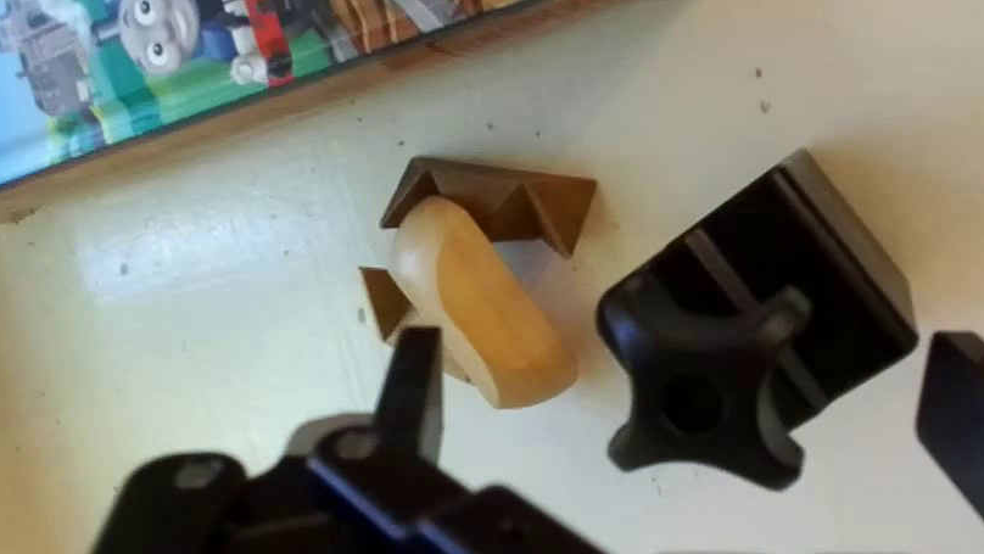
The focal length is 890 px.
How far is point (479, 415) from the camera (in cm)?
30.1
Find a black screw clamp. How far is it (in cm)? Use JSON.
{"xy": [760, 318], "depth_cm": 15.9}
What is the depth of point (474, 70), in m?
0.279
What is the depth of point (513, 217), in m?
0.266
